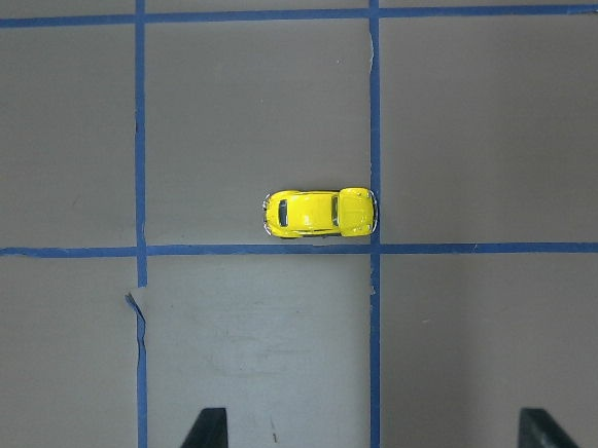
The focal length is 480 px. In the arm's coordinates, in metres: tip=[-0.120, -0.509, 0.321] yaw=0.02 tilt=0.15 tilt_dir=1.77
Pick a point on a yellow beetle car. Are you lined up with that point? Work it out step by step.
Yellow beetle car: at (293, 213)
Spot straight below the gripper: (356, 315)
Error right in the picture ≈ -0.057 m
Error up in the picture ≈ 0.101 m
Picture right, in the arm's axes = (cos(yaw), sin(yaw)) = (cos(0.02), sin(0.02)) = (1.000, 0.020)
Picture up, in the arm's axes = (-sin(yaw), cos(yaw)) = (-0.020, 1.000)
Move = error right × picture right + error up × picture up = -0.057 × (1.000, 0.020) + 0.101 × (-0.020, 1.000) = (-0.059, 0.100) m
Target = tip + move = (-0.120, -0.509) + (-0.059, 0.100) = (-0.179, -0.409) m
Distance to move = √((-0.059)² + 0.100²) = 0.116 m
Lined up (within 0.02 m)? 0.116 ≥ 0.02, so no
